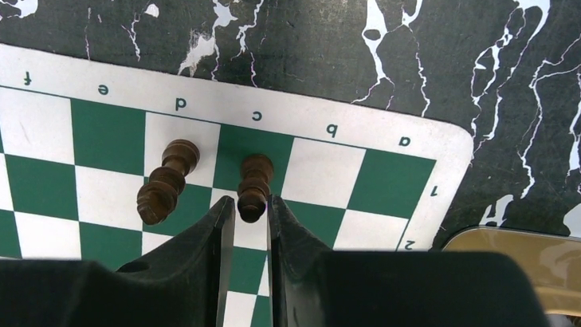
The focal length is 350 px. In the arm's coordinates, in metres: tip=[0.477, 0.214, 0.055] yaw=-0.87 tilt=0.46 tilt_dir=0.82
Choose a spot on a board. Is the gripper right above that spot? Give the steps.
Board: pixel (53, 126)
Going straight down, the gripper lands at: (248, 203)
Error right in the picture ≈ -0.101 m
Error up in the picture ≈ 0.023 m
Picture right, in the arm's axes = (cos(yaw), sin(yaw)) = (cos(-0.87), sin(-0.87)) = (0.645, -0.764)
Picture up, in the arm's axes = (-sin(yaw), cos(yaw)) = (0.764, 0.645)
Move = error right · picture right + error up · picture up = -0.101 · (0.645, -0.764) + 0.023 · (0.764, 0.645) = (-0.048, 0.092) m
Goal = tip + move = (0.477, 0.214) + (-0.048, 0.092) = (0.429, 0.306) m
Distance to move = √((-0.048)² + 0.092²) = 0.104 m
Lined up (within 0.02 m)? 0.104 ≥ 0.02, so no
